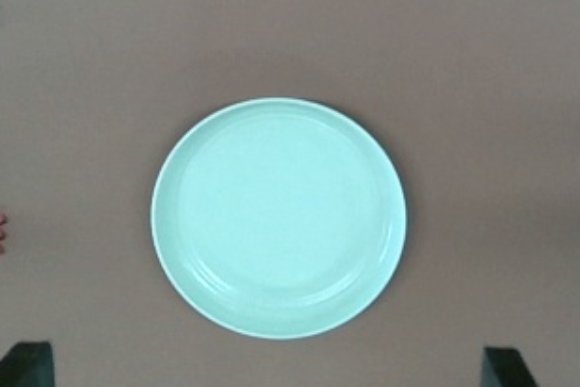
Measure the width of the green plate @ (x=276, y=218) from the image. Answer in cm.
19.9 centimeters
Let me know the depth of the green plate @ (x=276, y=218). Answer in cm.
58.4 centimeters
